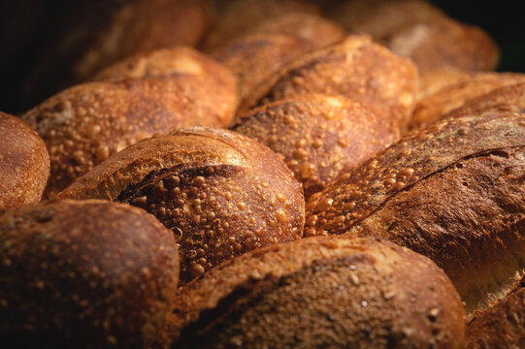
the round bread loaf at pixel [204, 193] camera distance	432 millimetres
